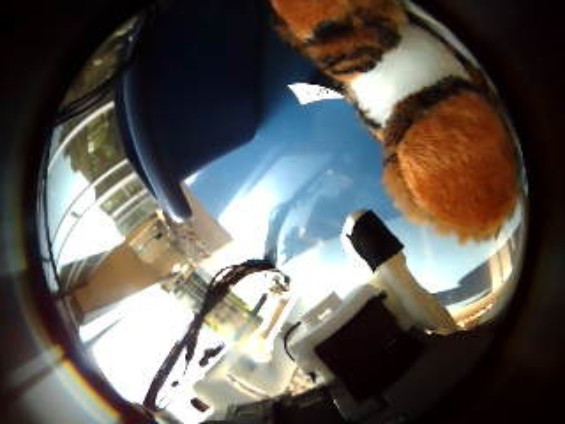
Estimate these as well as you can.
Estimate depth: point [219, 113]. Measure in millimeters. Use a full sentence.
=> From the lens, point [219, 113] is about 70 millimeters away.
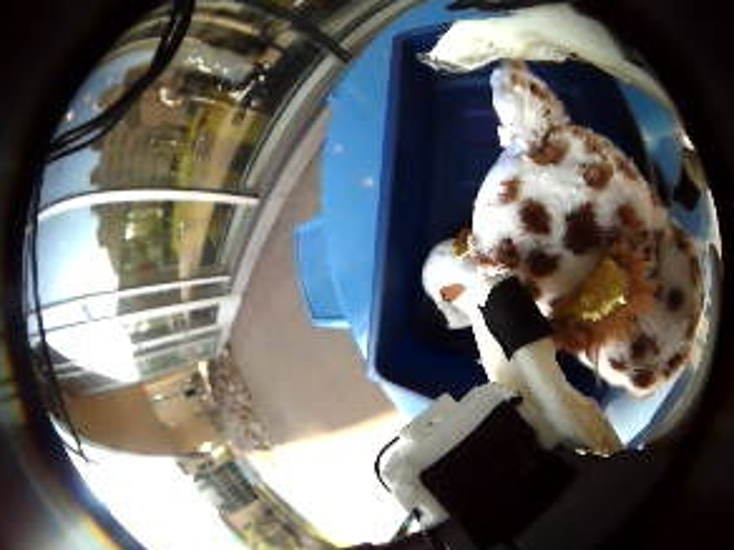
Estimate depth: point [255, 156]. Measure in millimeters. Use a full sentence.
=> From the lens, point [255, 156] is about 1305 millimeters away.
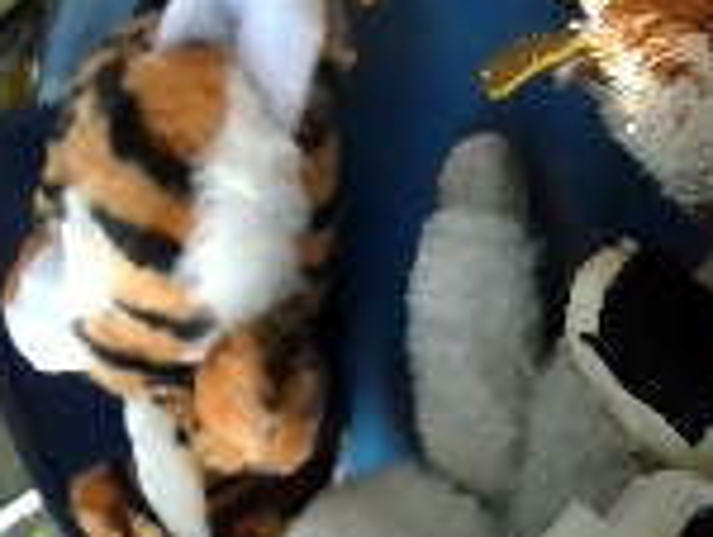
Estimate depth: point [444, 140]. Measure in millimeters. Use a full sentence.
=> From the lens, point [444, 140] is about 78 millimeters away.
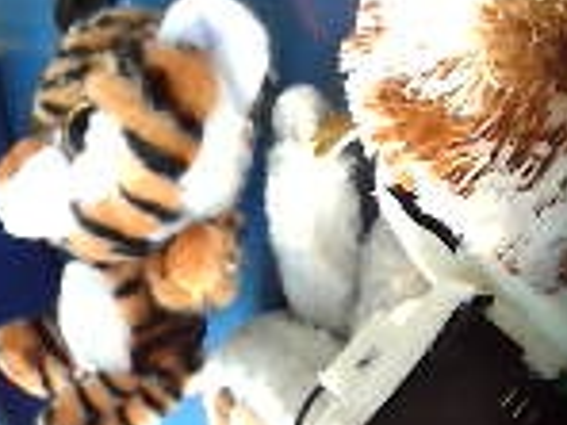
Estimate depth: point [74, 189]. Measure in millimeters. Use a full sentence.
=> From the lens, point [74, 189] is about 70 millimeters away.
